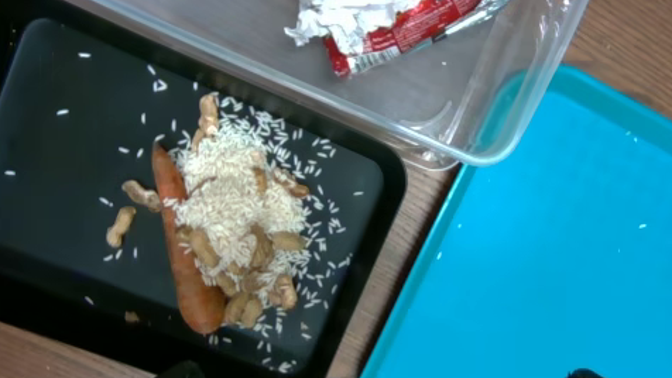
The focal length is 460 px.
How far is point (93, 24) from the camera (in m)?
0.285
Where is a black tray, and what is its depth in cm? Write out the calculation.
Location: (13, 75)
Edge pixels: (72, 344), (196, 60)
Size in pixels = sqrt((196 - 72)^2 + (344 - 60)^2) = 310 px
Actual size ≈ 19.8 cm
Depth = focal length * actual size / size in pixels = 460 * 19.8 / 310 = 29.4 cm
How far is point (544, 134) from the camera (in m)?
0.331
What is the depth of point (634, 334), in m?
0.357
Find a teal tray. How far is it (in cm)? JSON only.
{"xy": [626, 260], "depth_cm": 34.8}
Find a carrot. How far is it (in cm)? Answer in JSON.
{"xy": [202, 299], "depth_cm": 29.2}
